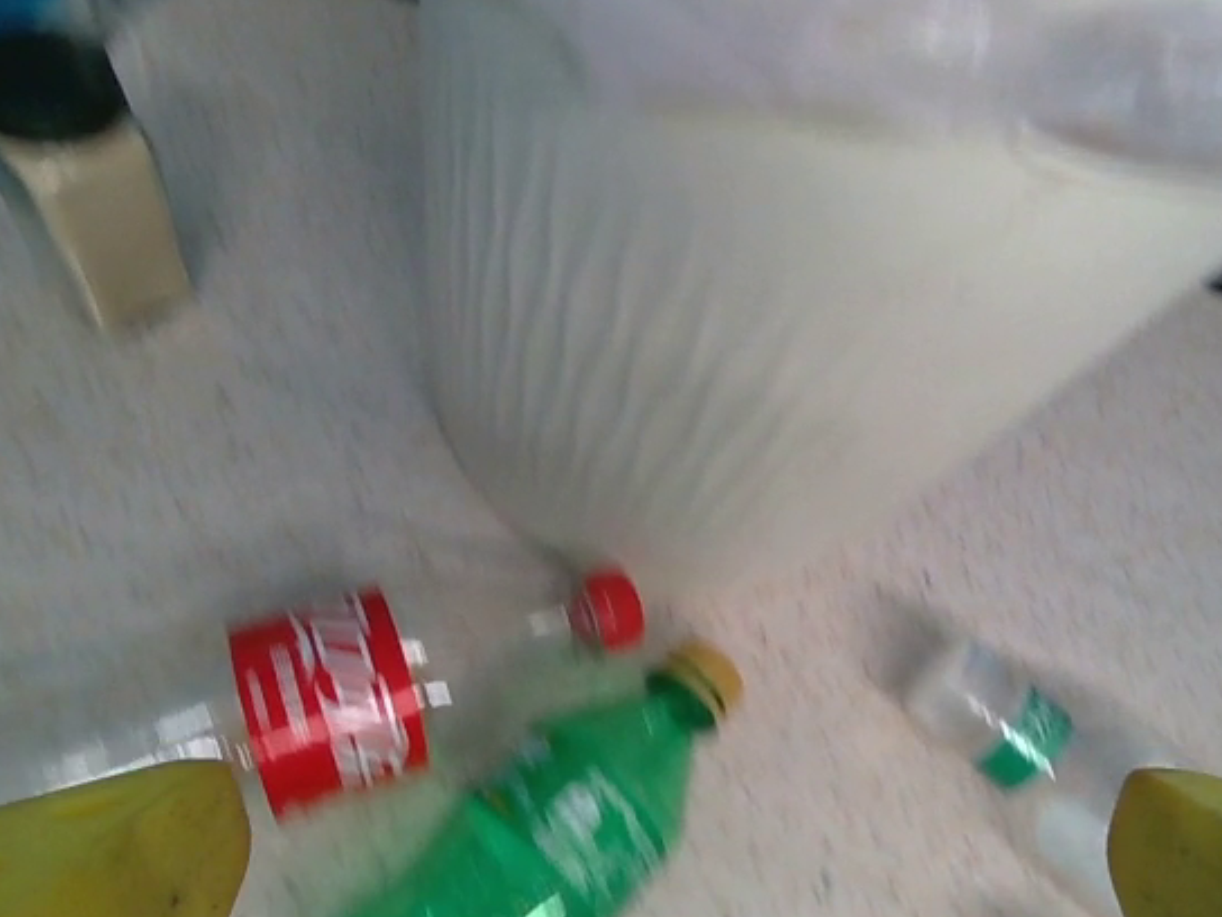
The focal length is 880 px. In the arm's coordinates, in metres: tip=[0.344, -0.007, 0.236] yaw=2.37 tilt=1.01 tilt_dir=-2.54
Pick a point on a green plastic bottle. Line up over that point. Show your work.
Green plastic bottle: at (517, 875)
Going straight down, the gripper lands at: (484, 910)
Error right in the image ≈ 0.008 m
Error up in the image ≈ 0.009 m
Image right, in the arm's axes = (cos(yaw), sin(yaw)) = (cos(2.37), sin(2.37)) = (-0.717, 0.697)
Image up, in the arm's axes = (-sin(yaw), cos(yaw)) = (-0.697, -0.717)
Move = error right · image right + error up · image up = 0.008 · (-0.717, 0.697) + 0.009 · (-0.697, -0.717) = (-0.012, -0.001) m
Goal = tip + move = (0.344, -0.007) + (-0.012, -0.001) = (0.332, -0.008) m
Length of the move = √((-0.012)² + (-0.001)²) = 0.012 m
Lined up before moving (within 0.02 m)? 0.012 < 0.02, so yes
